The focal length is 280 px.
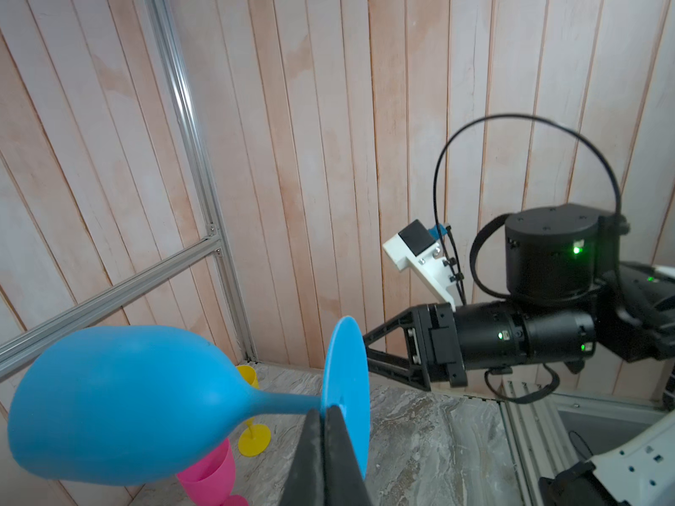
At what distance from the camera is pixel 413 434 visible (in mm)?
610

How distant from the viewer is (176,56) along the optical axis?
646 millimetres

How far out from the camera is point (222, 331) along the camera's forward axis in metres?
0.828

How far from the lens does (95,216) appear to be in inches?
20.23

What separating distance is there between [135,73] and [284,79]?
0.312 m

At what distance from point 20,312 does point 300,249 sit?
53.0 cm

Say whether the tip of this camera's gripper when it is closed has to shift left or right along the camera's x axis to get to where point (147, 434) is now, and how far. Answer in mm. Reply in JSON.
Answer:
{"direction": "left", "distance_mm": 78}

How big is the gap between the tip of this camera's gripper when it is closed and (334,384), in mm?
14

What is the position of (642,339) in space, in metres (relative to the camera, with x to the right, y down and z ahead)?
(0.236, 0.063, 0.232)

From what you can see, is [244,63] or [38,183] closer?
[38,183]

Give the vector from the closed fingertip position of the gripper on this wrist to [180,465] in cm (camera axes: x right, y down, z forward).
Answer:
(-6.9, 4.1, 3.6)

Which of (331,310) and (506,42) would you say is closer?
(506,42)

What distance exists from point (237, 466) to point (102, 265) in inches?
18.59

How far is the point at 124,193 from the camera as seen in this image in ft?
1.858

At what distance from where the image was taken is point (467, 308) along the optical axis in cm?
27.3

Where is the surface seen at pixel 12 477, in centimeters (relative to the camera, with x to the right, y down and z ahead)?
(-49.2, 31.8, 39.2)

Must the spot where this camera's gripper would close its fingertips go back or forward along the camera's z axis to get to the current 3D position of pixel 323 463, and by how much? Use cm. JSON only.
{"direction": "back", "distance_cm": 2.3}

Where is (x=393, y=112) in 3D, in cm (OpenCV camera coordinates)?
(11.2, -26.7, 59.5)

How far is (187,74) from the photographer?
669mm

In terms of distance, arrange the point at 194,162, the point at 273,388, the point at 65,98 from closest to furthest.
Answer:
the point at 65,98
the point at 194,162
the point at 273,388

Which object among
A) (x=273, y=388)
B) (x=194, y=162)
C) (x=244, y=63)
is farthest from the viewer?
(x=273, y=388)

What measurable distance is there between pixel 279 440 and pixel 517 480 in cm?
46.8

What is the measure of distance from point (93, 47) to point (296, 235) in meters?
0.521

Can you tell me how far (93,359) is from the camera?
0.131 metres

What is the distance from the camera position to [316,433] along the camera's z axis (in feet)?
0.256

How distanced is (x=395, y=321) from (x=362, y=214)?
0.442m

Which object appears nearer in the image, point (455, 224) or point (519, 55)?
point (519, 55)
